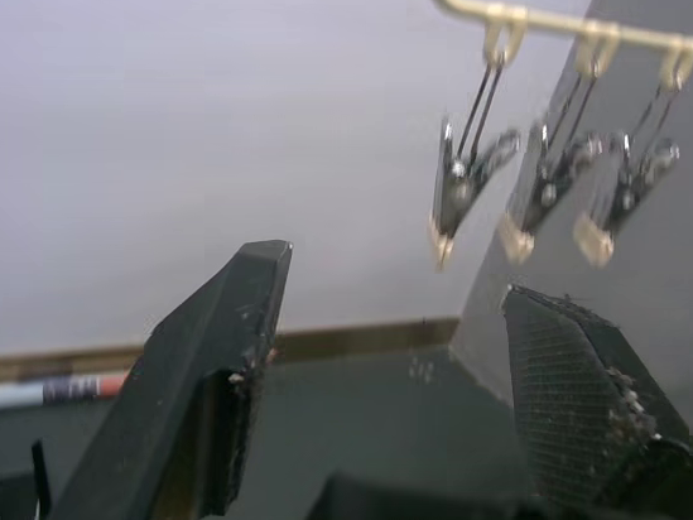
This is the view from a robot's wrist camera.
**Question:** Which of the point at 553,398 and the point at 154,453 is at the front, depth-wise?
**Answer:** Pretty sure it's the point at 154,453.

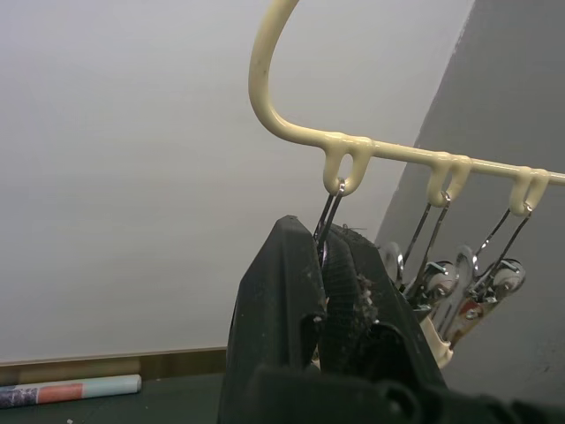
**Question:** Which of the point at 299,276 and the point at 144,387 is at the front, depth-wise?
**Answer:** Pretty sure it's the point at 299,276.

